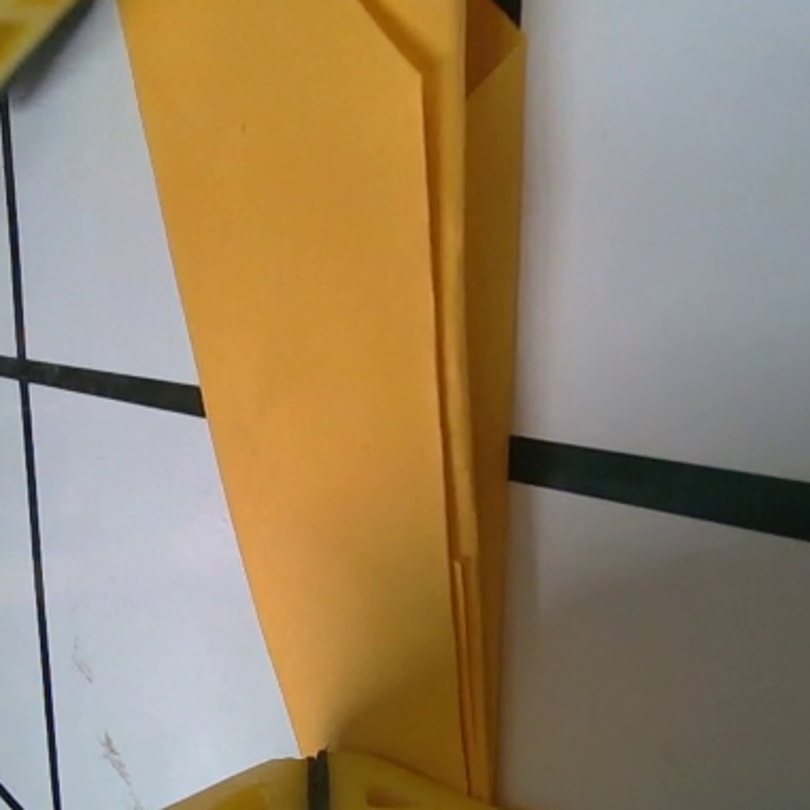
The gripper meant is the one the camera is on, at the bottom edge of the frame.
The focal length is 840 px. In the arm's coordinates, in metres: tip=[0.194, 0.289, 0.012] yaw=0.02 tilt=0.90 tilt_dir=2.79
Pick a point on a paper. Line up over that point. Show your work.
Paper: pixel (300, 103)
Where the gripper would land: (357, 788)
Error right in the picture: about 0.003 m
Error up in the picture: about 0.072 m
Picture right, in the arm's axes = (cos(yaw), sin(yaw)) = (cos(0.02), sin(0.02)) = (1.000, 0.020)
Picture up, in the arm's axes = (-sin(yaw), cos(yaw)) = (-0.020, 1.000)
Move = error right * picture right + error up * picture up = 0.003 * (1.000, 0.020) + 0.072 * (-0.020, 1.000) = (0.002, 0.072) m
Goal = tip + move = (0.194, 0.289) + (0.002, 0.072) = (0.196, 0.361) m
Length of the move = sqrt(0.002^2 + 0.072^2) = 0.072 m
Lined up to begin with (within 0.02 m)? 0.072 >= 0.02, so no
